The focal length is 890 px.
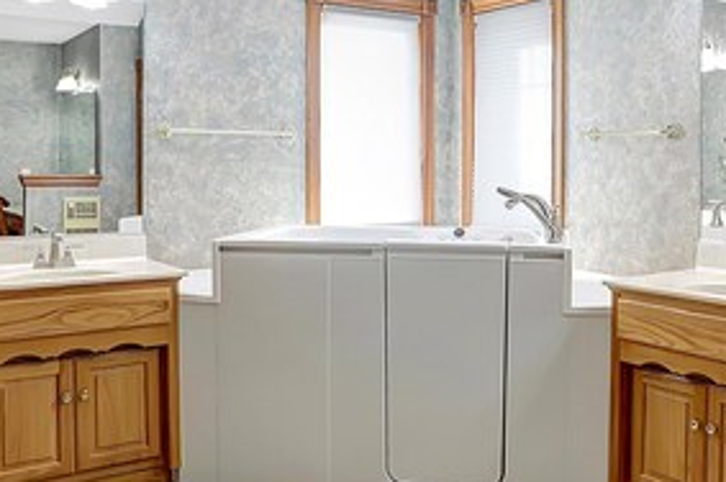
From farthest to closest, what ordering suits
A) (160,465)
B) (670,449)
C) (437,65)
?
(437,65)
(160,465)
(670,449)

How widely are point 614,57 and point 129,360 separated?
2.32 meters

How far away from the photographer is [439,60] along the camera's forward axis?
4638 millimetres

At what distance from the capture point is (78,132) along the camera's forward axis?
3.83 meters

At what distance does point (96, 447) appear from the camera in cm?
338

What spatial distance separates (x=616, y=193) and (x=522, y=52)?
0.93 meters

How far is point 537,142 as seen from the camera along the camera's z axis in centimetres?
424

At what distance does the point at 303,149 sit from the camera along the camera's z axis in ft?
14.3

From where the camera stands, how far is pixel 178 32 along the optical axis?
13.1 feet

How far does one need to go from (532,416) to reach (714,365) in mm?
686

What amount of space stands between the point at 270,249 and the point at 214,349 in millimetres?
439

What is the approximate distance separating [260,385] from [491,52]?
6.91ft

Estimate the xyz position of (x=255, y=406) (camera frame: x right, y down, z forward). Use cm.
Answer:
(-38, 59, 338)

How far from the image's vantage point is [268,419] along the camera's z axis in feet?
11.1

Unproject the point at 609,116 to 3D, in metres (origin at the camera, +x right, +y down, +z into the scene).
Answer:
(1.08, -0.55, 3.80)

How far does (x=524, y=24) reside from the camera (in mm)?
4244

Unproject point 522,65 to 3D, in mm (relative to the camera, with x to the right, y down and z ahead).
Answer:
(786, -867, 4277)

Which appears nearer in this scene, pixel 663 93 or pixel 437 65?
pixel 663 93

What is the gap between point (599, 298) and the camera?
10.6ft

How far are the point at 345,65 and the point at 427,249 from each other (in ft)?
5.22

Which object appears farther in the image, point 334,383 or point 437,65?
point 437,65

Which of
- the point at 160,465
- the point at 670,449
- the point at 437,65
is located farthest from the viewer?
the point at 437,65

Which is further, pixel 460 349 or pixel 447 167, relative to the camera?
pixel 447 167
